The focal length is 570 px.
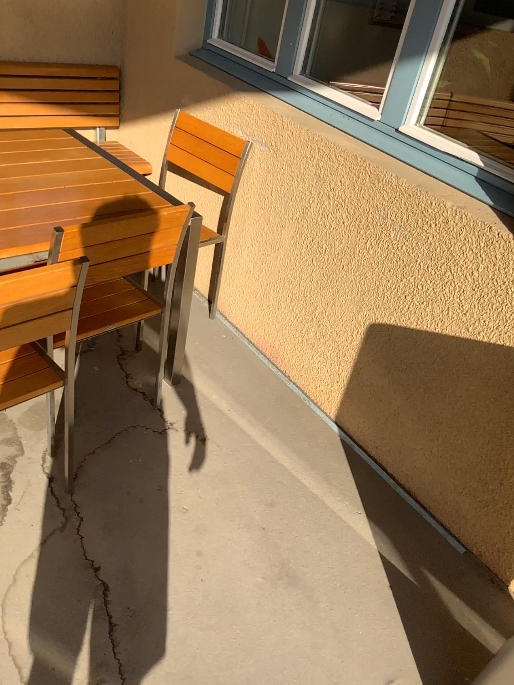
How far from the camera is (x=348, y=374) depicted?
2195 mm

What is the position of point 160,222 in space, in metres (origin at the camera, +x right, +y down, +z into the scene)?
(-0.29, -0.35, 1.68)

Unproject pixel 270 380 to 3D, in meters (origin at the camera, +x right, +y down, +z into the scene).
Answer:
(0.05, 0.17, 2.47)

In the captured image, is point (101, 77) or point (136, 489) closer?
point (136, 489)

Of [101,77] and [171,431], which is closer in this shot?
[171,431]

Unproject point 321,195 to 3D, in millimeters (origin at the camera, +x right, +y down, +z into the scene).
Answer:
(231, -532, 2090)

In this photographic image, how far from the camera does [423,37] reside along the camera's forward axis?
179 cm

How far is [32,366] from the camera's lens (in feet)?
5.14

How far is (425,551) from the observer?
1879 mm

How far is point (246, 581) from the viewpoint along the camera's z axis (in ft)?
5.47

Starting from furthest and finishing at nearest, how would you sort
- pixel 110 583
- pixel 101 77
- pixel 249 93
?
pixel 101 77 > pixel 249 93 > pixel 110 583

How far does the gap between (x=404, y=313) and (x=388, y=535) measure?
29.1 inches

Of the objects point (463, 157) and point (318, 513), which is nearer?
point (463, 157)

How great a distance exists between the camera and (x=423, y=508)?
2023 millimetres

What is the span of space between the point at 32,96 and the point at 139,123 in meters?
0.54

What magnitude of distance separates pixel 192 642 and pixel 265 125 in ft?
5.94

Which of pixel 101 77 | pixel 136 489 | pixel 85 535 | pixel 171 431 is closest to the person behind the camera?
pixel 85 535

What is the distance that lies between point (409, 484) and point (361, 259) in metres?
0.83

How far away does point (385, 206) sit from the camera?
73.5 inches

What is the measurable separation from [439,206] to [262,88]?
1.06 metres

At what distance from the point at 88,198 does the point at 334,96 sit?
3.32 feet

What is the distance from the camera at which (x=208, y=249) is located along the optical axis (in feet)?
9.26

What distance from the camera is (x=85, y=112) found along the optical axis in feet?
9.91
